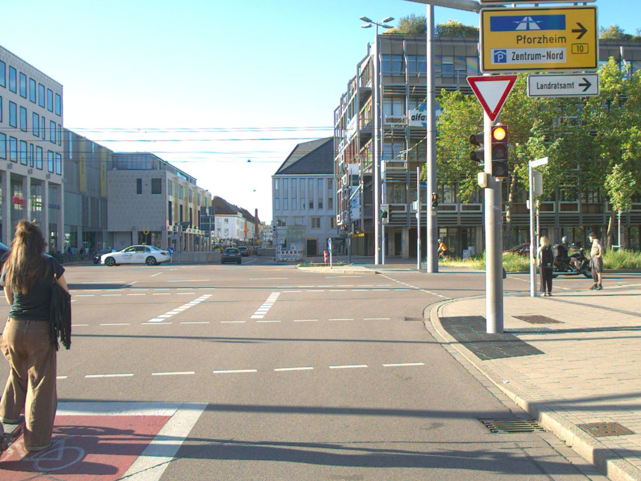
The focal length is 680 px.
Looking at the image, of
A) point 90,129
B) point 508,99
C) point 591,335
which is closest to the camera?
point 591,335

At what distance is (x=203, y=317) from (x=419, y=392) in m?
7.28

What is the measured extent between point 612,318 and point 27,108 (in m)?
76.2

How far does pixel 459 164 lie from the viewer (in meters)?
58.4

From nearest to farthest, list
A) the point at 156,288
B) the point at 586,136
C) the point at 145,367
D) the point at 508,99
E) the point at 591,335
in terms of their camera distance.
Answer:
the point at 145,367, the point at 591,335, the point at 508,99, the point at 156,288, the point at 586,136

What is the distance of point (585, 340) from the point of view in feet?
32.3

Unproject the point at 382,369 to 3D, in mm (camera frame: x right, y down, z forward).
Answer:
(745, 1474, 8169)

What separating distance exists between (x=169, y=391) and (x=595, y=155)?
55.4m

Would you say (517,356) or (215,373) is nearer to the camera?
(215,373)

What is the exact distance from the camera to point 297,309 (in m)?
15.3

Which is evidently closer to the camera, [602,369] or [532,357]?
[602,369]

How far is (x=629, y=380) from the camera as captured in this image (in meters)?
7.11

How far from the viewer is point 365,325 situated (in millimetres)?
12297

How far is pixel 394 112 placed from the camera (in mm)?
66956

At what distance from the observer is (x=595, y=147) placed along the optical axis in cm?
5556

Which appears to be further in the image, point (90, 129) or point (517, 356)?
point (90, 129)

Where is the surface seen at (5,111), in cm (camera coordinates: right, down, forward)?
(-3232, -1257, 7167)

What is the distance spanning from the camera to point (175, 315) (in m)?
14.0

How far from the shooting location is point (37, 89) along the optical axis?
79.7m

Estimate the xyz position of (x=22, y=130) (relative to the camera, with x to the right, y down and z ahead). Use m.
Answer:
(-32.15, -11.29, 75.25)

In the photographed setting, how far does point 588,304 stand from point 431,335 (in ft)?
19.0

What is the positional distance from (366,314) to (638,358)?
650 cm

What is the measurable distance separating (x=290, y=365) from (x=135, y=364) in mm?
1899
